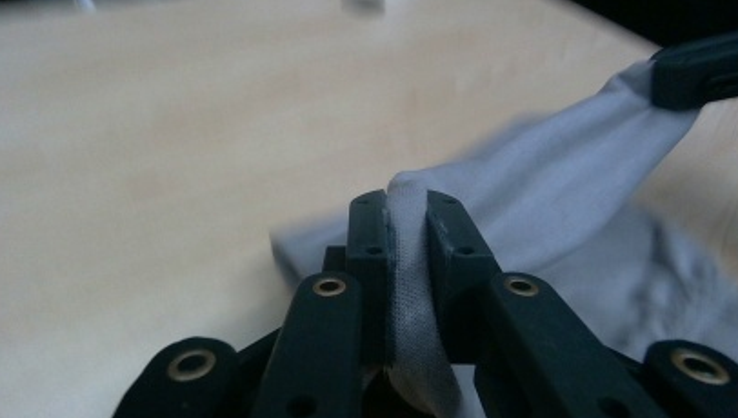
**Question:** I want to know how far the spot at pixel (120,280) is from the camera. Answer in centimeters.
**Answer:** roughly 19.3 cm

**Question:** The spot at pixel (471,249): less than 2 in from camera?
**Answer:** nope

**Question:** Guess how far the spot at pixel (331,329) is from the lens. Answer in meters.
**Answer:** roughly 0.061 m

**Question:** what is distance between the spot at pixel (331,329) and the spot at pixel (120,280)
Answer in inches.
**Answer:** roughly 7.0 in

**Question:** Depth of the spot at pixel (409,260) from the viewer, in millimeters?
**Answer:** roughly 91 mm

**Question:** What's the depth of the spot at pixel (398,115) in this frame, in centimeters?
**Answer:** roughly 31.4 cm

